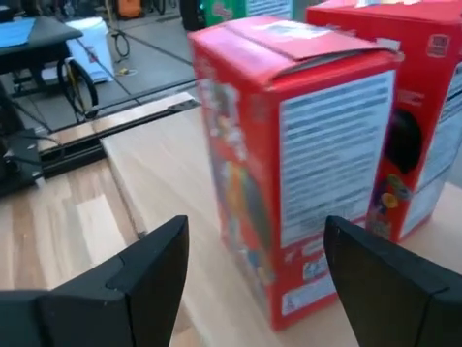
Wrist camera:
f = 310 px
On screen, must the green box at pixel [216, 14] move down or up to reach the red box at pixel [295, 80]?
Down.
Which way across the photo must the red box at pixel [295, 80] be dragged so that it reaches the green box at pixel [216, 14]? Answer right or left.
Left.
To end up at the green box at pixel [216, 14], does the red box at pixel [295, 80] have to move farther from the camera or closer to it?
Farther.
